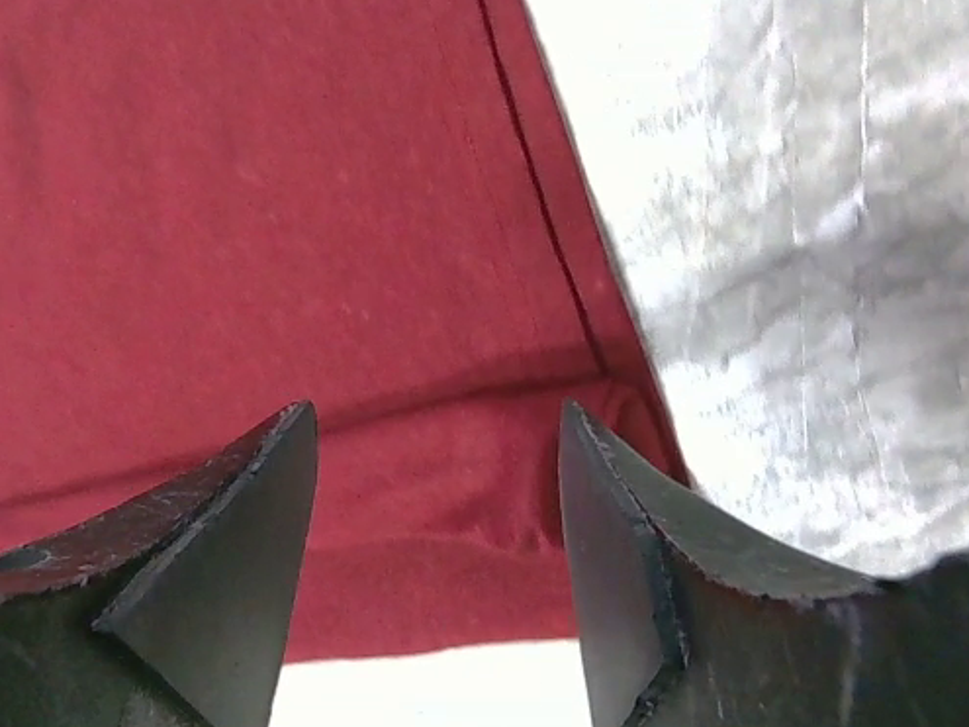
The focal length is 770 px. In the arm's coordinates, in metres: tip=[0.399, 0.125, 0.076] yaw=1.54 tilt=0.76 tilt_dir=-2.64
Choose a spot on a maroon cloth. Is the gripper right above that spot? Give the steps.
Maroon cloth: at (196, 147)
Going straight down, the gripper lands at: (548, 348)
Gap right in the image ~ -0.115 m
Gap up in the image ~ 0.051 m
Image right, in the arm's axes = (cos(yaw), sin(yaw)) = (cos(1.54), sin(1.54)) = (0.031, 1.000)
Image up, in the arm's axes = (-sin(yaw), cos(yaw)) = (-1.000, 0.031)
Move = gap right * image right + gap up * image up = -0.115 * (0.031, 1.000) + 0.051 * (-1.000, 0.031) = (-0.055, -0.113) m
Goal = tip + move = (0.399, 0.125) + (-0.055, -0.113) = (0.344, 0.012) m
Distance to move = sqrt((-0.055)**2 + (-0.113)**2) = 0.126 m
Lined up (within 0.02 m)? 0.126 >= 0.02, so no
